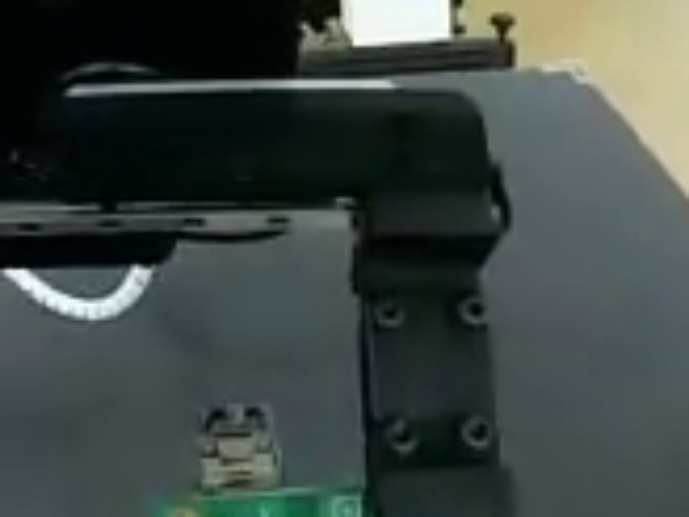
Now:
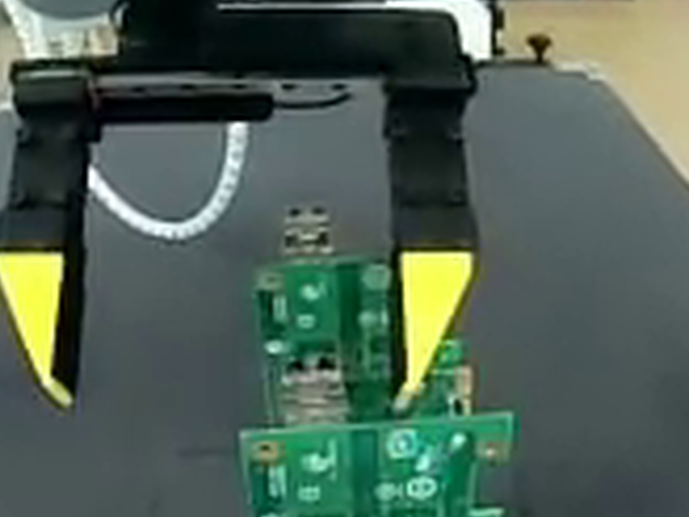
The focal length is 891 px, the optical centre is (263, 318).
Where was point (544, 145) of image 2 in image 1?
[535, 159]
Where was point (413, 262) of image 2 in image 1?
out of view
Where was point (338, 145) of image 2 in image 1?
hidden
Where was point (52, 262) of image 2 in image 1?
out of view
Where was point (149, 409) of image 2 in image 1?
out of view
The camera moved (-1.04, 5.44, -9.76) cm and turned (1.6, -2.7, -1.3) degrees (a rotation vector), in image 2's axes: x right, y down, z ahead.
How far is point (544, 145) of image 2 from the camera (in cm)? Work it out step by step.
In image 1: (535, 159)
Lens distortion: too large to triangulate
Depth ≈ 66.4 cm
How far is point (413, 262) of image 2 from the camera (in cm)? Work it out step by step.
In image 1: out of view, so can't triangulate
Depth ≈ 22.3 cm
